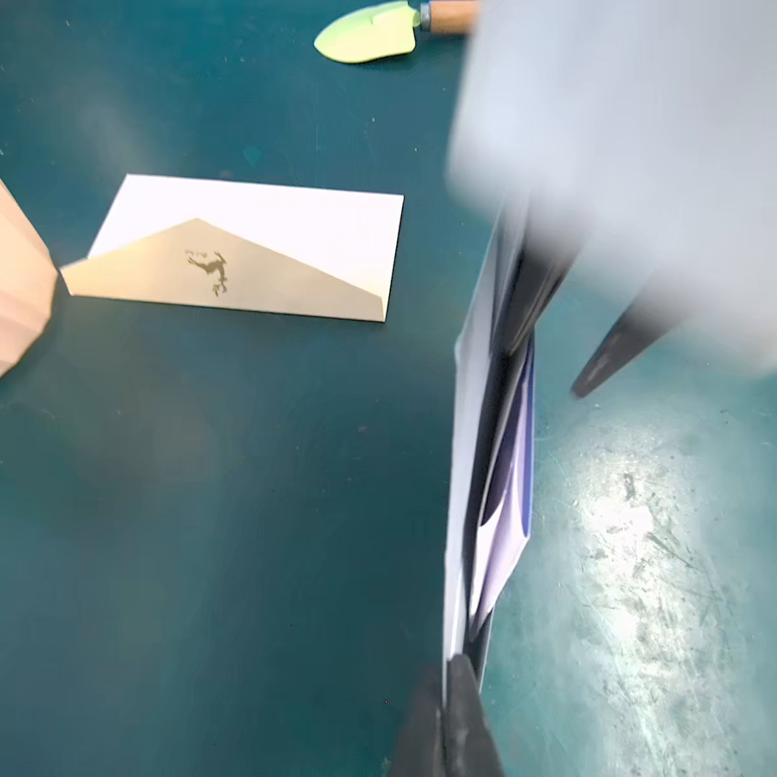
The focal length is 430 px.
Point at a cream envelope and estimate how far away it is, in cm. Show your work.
Location: (219, 244)
Opposite edges: (98, 233), (394, 258)
Apparent size = √((394 - 98)² + (258 - 233)²) = 297 px
Real size ≈ 21.1 cm
Depth = focal length × real size / apparent size = 430 × 21.1 / 297 = 30.5 cm
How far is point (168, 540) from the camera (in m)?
0.232
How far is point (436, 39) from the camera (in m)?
0.408
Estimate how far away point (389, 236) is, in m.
0.316
